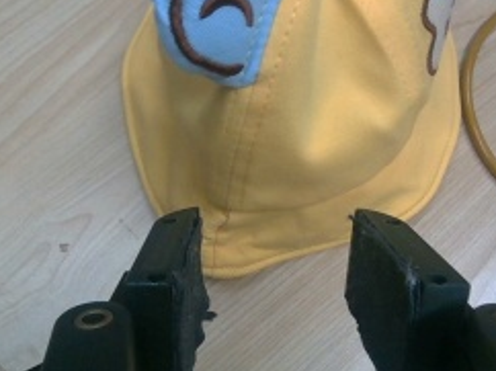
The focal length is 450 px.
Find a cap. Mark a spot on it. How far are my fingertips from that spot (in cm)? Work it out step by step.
Where the fingertips would meet: pixel (273, 261), depth ≈ 11.4 cm
Cap: pixel (292, 83), depth ≈ 14.6 cm
Forward = object depth − fingertip depth = 14.6 − 11.4 = 3.2 cm
Right of the fingertips ≈ 0.9 cm
Down from the fingertips ≈ -5.6 cm
Distance = √(forward² + right² + down²) = √(3.2² + 0.9² + (-5.6)²) = 6.5 cm
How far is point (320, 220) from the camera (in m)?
0.203
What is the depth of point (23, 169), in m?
0.239
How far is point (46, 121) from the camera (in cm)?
24.6
